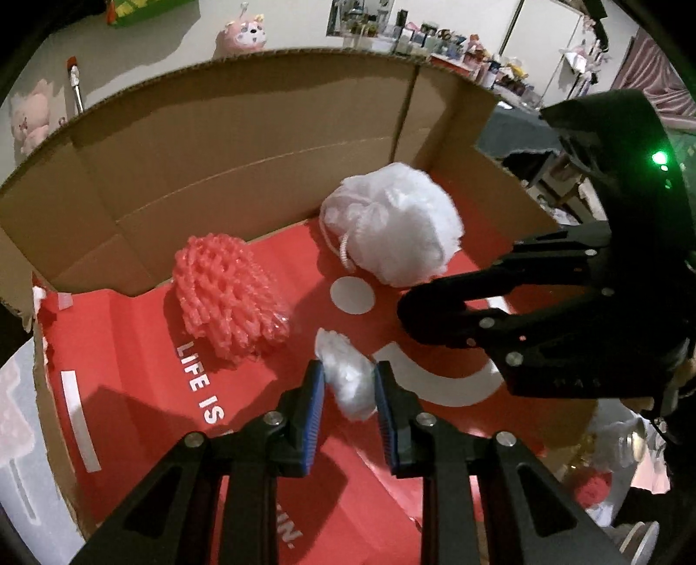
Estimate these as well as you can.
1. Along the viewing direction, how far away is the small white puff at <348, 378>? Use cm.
roughly 11.5 cm
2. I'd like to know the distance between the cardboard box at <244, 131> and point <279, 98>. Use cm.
roughly 2.7 cm
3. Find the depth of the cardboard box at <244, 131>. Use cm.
roughly 11.8 cm
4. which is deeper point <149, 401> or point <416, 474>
point <149, 401>
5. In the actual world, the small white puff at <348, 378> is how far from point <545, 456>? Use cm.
roughly 15.7 cm
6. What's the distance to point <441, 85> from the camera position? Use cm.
roughly 15.1 cm
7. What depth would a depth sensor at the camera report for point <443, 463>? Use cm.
roughly 5.7 cm
